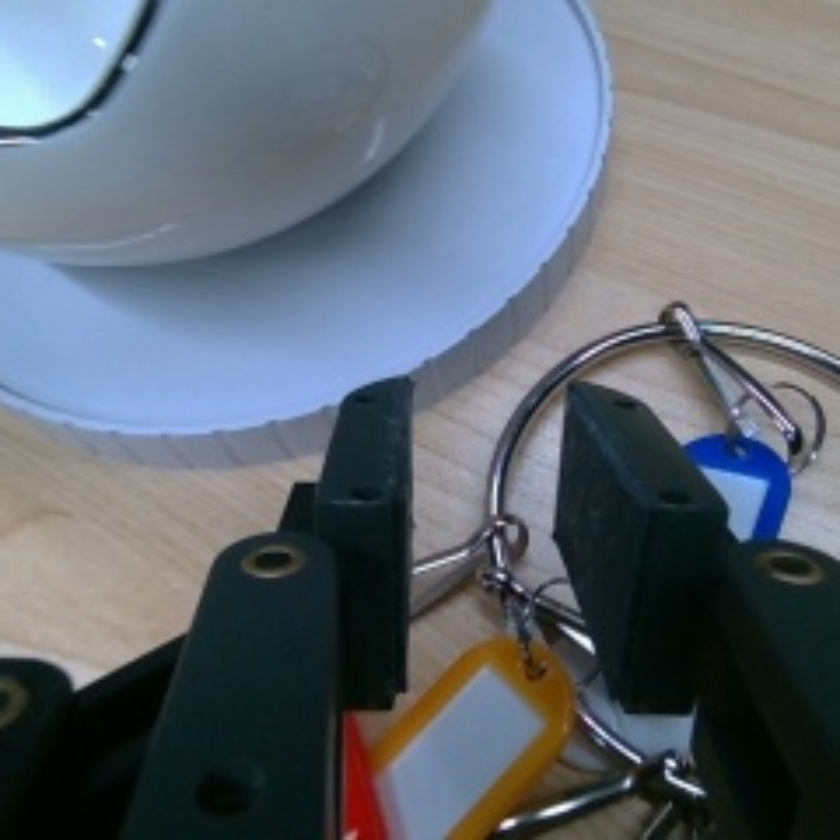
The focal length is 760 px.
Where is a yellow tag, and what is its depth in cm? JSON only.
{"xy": [467, 754], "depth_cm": 11.1}
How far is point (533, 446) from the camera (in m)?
0.146
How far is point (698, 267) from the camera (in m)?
0.159
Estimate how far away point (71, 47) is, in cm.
16.9
